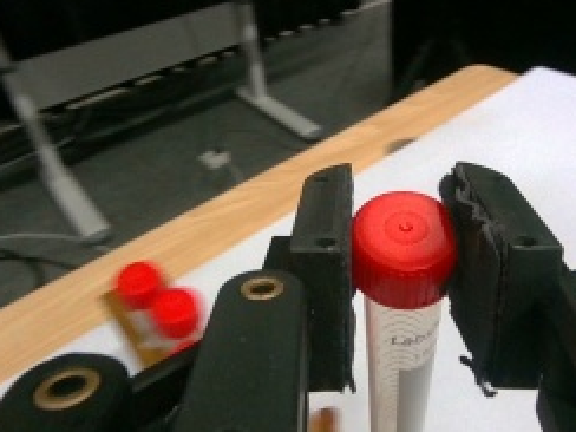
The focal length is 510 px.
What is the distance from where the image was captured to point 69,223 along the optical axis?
1.552m

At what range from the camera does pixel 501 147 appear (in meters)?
0.510

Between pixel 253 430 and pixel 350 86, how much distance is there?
6.693 feet

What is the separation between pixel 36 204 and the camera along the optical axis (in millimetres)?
1652

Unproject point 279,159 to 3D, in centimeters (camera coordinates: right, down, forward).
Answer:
(-2.3, -18.3, 165.9)

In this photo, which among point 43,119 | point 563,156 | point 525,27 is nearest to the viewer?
point 563,156

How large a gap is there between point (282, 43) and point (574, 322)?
100.24 inches

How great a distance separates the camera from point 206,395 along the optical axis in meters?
0.055

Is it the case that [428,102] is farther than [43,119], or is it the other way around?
[43,119]

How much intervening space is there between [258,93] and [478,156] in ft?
4.928

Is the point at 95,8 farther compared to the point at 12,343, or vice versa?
the point at 95,8

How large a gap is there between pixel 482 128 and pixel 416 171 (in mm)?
112

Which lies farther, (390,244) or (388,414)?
(388,414)

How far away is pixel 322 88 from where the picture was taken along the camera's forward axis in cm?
202.1

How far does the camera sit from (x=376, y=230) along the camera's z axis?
0.292 ft

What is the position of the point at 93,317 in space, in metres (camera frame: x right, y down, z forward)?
(-0.152, 0.080, 0.432)

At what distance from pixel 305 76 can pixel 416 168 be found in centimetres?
172.1

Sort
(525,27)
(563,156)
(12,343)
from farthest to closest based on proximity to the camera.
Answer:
(525,27), (563,156), (12,343)

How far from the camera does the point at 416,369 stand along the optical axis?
4.12 inches

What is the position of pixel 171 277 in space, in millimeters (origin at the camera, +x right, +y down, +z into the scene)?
(-97, 52, 454)

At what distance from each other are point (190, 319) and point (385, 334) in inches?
5.48

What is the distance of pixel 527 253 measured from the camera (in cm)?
6.8

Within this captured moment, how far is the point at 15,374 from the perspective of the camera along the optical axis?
1.318ft
